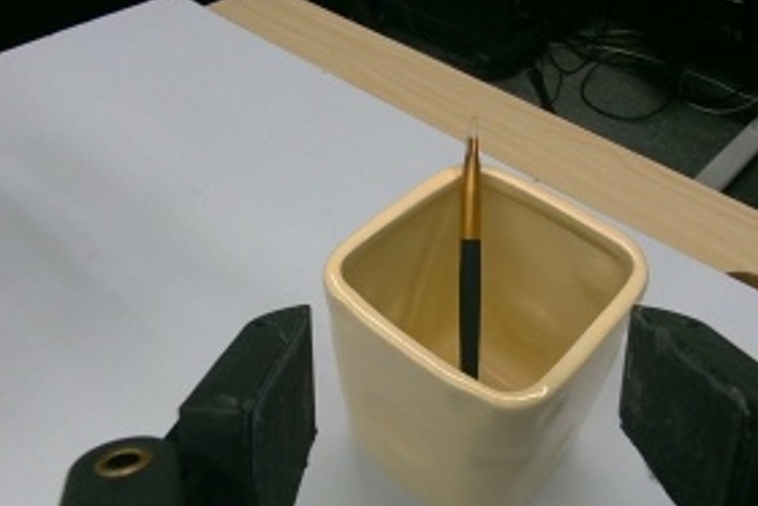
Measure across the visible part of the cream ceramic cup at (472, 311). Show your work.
Real size ≈ 11.6 cm
Opposite edges: (382, 466), (542, 194)
Size in pixels = sqrt((542 - 382)^2 + (466 - 194)^2) = 316 px
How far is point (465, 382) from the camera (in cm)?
15.5
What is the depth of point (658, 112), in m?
1.606
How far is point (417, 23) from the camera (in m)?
1.719
